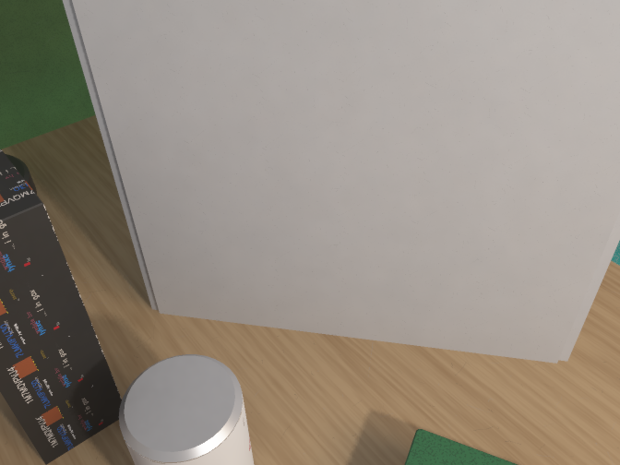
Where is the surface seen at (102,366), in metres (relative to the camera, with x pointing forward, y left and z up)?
(0.429, 0.149, -0.097)

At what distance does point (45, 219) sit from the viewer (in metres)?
0.338

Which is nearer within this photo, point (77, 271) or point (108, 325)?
point (108, 325)

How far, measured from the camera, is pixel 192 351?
1.705ft

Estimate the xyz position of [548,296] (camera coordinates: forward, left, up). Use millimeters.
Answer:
(458, -179, -48)

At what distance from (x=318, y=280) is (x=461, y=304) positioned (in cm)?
11.5

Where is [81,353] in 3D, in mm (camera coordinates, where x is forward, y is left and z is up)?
(409, 157, -84)

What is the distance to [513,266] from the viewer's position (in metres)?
0.444

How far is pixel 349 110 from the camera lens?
0.382m

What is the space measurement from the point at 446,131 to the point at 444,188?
0.045 meters

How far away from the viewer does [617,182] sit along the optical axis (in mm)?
384

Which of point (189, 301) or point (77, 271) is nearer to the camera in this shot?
point (189, 301)

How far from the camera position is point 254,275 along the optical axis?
49.8 centimetres

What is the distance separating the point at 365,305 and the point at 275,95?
0.200 meters

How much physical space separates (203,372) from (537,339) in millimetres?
276

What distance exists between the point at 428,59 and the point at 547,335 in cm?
25.6

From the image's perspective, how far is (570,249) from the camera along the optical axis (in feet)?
1.394

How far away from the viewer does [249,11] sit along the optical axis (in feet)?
1.147

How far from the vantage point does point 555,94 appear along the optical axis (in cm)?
35.3

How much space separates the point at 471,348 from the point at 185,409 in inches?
10.36
